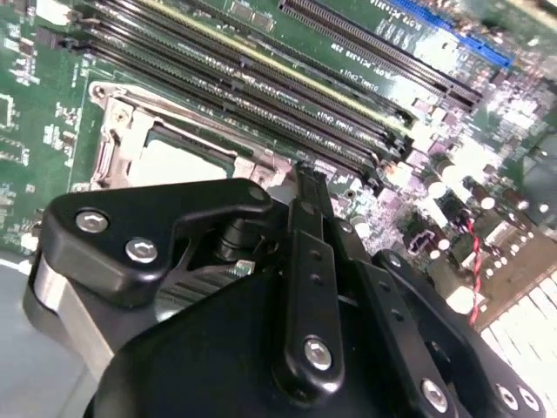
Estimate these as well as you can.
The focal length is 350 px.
Query: How far off is the cpu @ (170, 166) from whoever took this picture, in mm? A rough figure will do.
Result: approx. 161 millimeters
Query: So which is further, the point at (361, 113) or the point at (468, 237)?
Result: the point at (468, 237)
Query: How far from the point at (361, 113) is the cpu @ (170, 166), in mm? A rough figure will do.
Result: approx. 91 millimeters
Query: How far into the scene is the point at (460, 51), counting from the camera, in mm? A rough figure will do.
Result: approx. 138 millimeters
